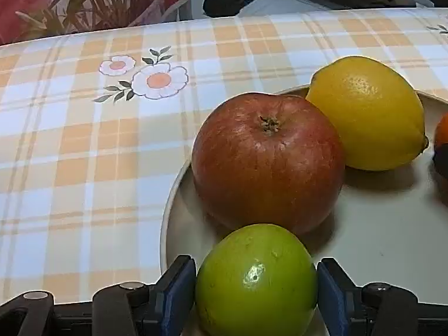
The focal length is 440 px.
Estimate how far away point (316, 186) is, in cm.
17.1
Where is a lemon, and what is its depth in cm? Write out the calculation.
Pixel: (366, 112)
Edges: (339, 58), (403, 165)
Span in pixels = √((403 - 339)² + (165 - 58)²) = 125 px
True span ≈ 6.2 cm
Distance from the camera = focal length × true span / span in pixels = 440 × 6.2 / 125 = 21.8 cm
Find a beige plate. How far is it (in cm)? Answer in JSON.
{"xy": [405, 253], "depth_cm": 19.8}
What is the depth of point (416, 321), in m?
0.086
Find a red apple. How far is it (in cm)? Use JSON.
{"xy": [269, 168], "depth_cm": 16.6}
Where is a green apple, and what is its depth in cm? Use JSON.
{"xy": [258, 288], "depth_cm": 13.3}
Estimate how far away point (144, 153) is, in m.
0.244
